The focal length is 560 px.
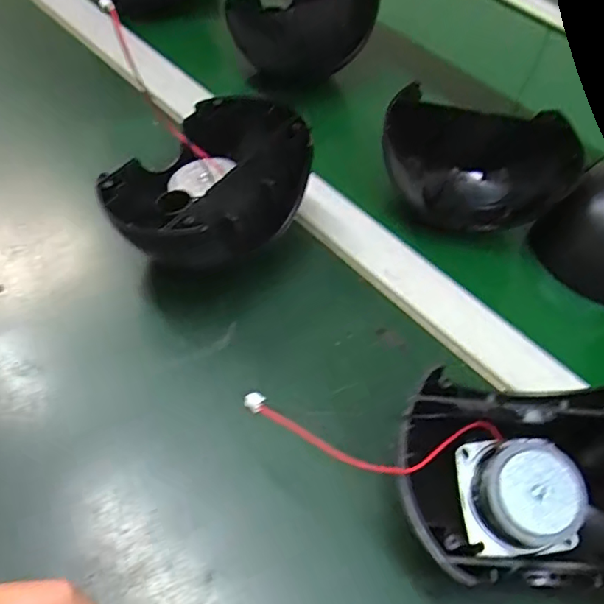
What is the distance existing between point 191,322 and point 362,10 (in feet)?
1.022

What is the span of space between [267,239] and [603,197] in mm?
233

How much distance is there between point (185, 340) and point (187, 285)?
3.2 centimetres

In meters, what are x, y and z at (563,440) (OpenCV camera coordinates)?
(0.128, 0.068, 0.272)

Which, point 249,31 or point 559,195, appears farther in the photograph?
point 249,31

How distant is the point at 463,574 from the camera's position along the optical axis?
0.213 m

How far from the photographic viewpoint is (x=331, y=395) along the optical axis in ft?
1.069

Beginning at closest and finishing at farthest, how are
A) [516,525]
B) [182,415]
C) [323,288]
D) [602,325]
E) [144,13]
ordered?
[516,525] < [182,415] < [323,288] < [602,325] < [144,13]

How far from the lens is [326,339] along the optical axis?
0.337 metres

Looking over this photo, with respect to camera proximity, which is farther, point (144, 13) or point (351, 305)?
point (144, 13)

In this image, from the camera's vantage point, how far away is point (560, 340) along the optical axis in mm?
442

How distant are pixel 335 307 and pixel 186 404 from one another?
107 millimetres

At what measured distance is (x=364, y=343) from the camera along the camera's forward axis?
340mm

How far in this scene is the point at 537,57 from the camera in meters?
1.045

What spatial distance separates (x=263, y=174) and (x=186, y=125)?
0.075 meters

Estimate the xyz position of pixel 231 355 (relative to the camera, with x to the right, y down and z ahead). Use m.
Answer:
(-0.041, 0.031, 0.326)

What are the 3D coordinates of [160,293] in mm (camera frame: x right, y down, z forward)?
(-83, -5, 326)

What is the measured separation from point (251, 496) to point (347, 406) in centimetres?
7.7

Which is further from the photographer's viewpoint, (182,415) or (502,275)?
(502,275)

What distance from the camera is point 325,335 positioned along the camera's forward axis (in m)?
0.338

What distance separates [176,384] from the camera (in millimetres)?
313

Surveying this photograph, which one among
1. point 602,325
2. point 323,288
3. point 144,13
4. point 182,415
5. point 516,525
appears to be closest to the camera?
point 516,525

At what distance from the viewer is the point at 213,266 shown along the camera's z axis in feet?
1.069
